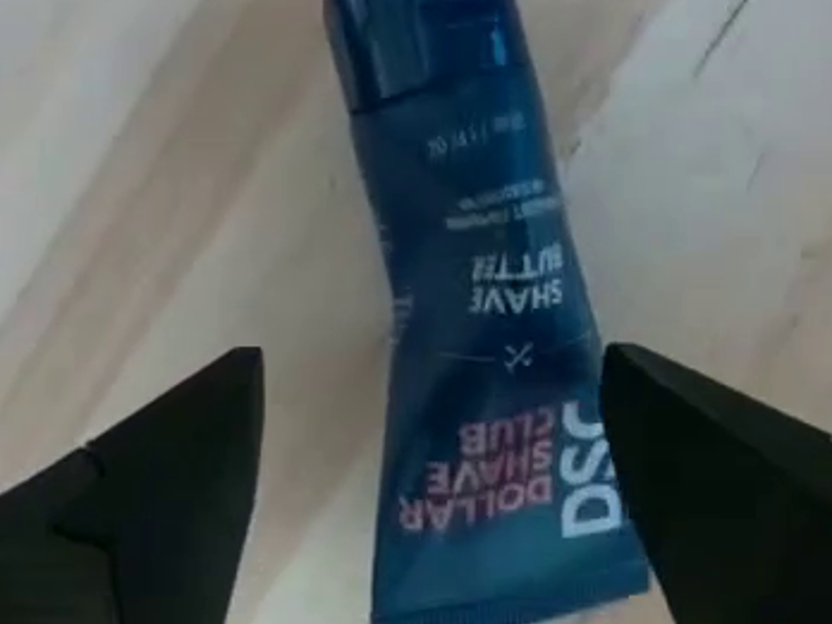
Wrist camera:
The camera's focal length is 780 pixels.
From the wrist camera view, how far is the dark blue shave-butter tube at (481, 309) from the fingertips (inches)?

0.5

